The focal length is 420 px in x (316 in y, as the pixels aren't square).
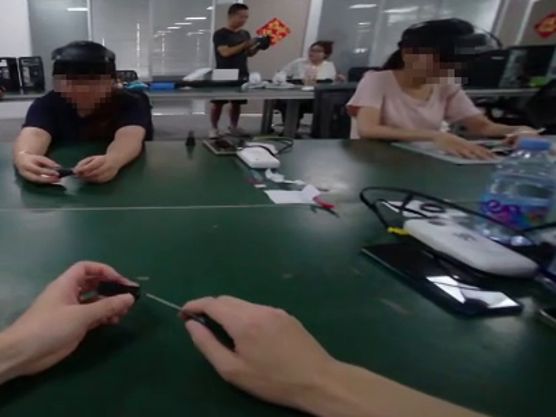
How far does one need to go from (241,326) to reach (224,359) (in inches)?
1.43

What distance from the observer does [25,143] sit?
917mm

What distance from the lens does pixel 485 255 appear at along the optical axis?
2.184ft

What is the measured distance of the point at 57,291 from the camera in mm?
361

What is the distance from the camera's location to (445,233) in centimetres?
71.1

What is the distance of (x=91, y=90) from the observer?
3.542 feet

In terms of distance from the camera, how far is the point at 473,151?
135.4 centimetres

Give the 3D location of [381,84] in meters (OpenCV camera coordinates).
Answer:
(0.343, -0.575, 1.619)

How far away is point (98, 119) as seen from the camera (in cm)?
113.0

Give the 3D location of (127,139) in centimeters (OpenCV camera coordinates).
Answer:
(-36.8, -22.7, 101.7)

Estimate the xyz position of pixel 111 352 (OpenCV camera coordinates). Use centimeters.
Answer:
(-14.8, 17.5, 38.2)

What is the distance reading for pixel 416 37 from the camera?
156.4 cm

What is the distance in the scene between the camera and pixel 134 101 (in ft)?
3.933
